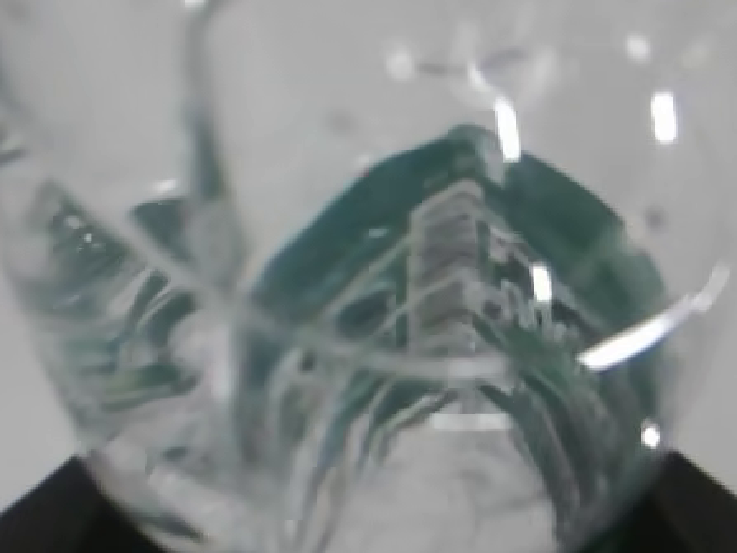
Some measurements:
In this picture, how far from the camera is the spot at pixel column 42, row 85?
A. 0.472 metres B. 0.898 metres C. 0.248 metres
C
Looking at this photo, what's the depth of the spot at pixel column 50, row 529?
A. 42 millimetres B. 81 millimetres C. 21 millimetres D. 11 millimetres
B
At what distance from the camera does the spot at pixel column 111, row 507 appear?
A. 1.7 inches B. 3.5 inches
B
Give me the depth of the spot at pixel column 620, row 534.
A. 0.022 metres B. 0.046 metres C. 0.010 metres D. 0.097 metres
D
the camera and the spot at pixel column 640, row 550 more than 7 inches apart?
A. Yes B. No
B
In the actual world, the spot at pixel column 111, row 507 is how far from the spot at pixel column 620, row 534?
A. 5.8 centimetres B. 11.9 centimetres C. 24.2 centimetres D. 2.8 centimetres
A
